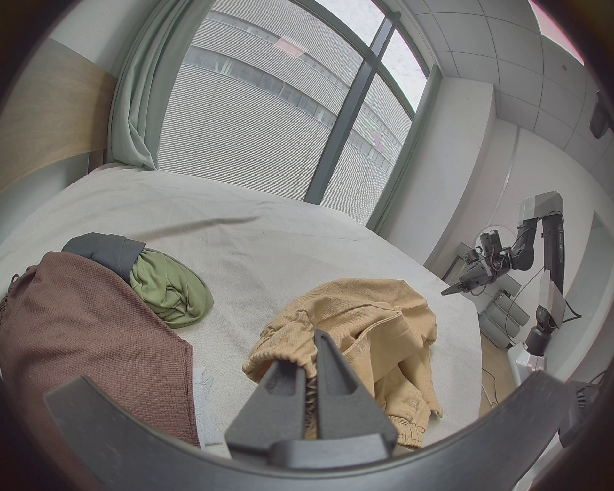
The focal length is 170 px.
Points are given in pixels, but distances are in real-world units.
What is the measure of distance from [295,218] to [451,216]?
5.953ft

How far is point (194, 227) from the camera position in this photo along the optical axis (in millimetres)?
374

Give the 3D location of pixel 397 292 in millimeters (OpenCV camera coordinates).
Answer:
(190, 97, 312)

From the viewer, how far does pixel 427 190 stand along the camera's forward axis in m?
1.64

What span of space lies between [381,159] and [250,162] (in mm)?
1469

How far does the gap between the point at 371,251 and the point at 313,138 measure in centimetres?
107.6

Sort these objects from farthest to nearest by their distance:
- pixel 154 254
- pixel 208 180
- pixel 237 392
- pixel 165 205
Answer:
pixel 208 180 > pixel 165 205 > pixel 154 254 > pixel 237 392

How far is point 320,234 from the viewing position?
0.72 meters

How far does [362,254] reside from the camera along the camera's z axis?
70.3cm

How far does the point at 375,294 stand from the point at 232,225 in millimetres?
423

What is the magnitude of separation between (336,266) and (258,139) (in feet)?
3.46

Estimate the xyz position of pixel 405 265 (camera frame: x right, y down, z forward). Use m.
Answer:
(0.553, 0.107, 0.840)

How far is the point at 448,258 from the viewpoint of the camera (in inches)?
70.94

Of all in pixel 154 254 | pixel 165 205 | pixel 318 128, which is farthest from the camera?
pixel 318 128

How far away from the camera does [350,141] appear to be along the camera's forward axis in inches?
53.78

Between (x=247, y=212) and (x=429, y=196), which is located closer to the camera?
(x=247, y=212)

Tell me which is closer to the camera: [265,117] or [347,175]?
[265,117]

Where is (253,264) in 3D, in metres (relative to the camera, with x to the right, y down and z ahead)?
(-0.117, 0.041, 0.353)

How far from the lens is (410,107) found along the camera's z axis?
1.48 meters

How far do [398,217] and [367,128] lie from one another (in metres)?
1.12

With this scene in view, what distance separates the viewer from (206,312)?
20.9 centimetres

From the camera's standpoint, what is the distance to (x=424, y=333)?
0.22m

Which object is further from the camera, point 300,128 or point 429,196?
point 429,196
